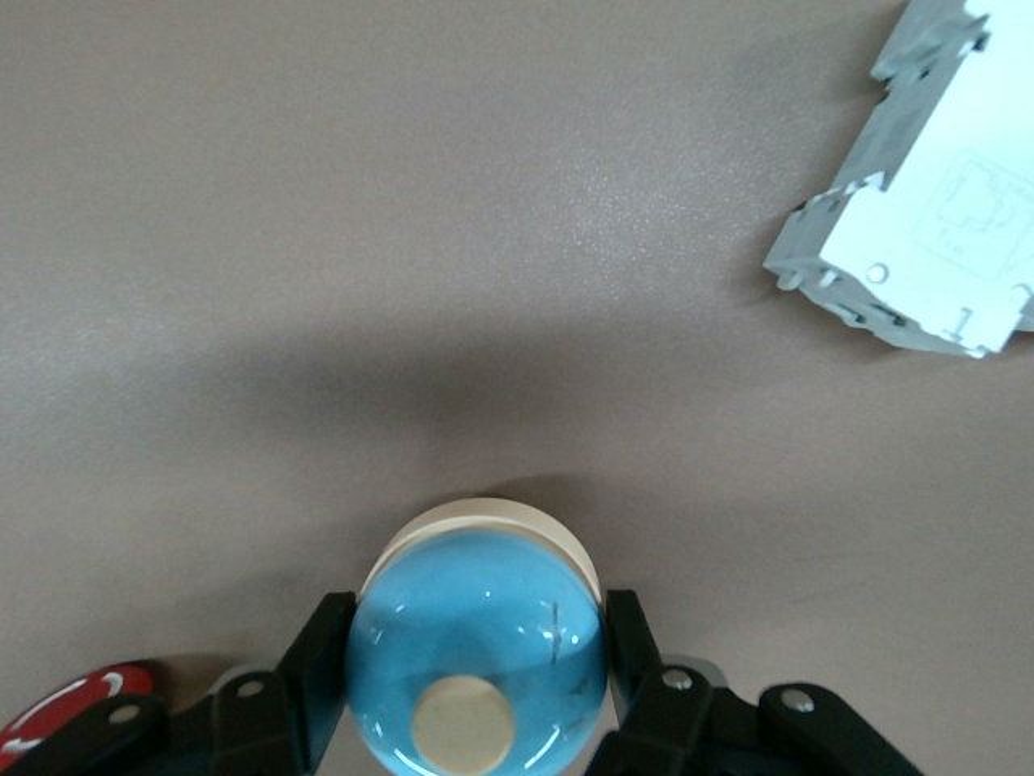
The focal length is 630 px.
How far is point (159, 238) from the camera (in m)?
0.163
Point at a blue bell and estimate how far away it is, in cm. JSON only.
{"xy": [477, 655], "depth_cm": 12.2}
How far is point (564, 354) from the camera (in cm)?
16.3
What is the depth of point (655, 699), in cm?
10.7
